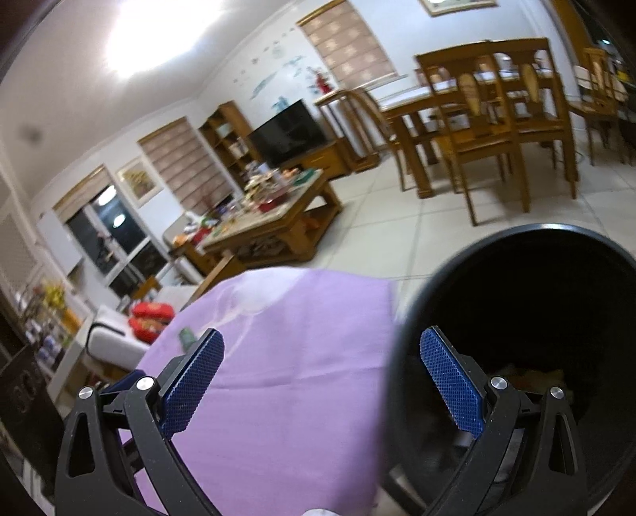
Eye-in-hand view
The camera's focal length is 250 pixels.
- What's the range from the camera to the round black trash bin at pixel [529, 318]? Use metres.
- 0.24 metres.
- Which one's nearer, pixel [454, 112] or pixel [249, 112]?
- Pixel [454, 112].
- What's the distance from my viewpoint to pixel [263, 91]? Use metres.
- 3.25 metres.
